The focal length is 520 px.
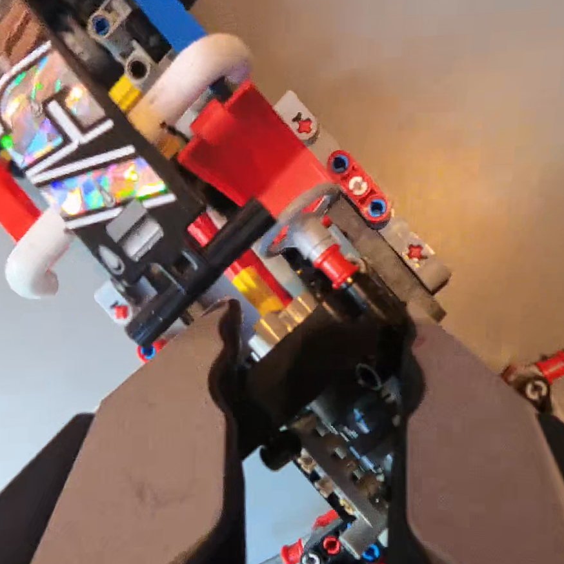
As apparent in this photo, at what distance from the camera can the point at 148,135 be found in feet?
0.405

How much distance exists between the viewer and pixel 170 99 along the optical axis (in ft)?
0.399

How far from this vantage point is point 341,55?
0.172 metres

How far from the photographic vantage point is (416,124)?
0.542 ft

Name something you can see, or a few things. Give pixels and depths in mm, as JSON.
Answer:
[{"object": "half-built lego car", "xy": [75, 131], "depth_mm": 117}]

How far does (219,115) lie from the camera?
122 millimetres

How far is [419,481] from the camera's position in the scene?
7.5cm

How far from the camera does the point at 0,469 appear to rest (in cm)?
20.0

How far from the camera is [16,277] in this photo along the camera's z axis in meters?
0.130
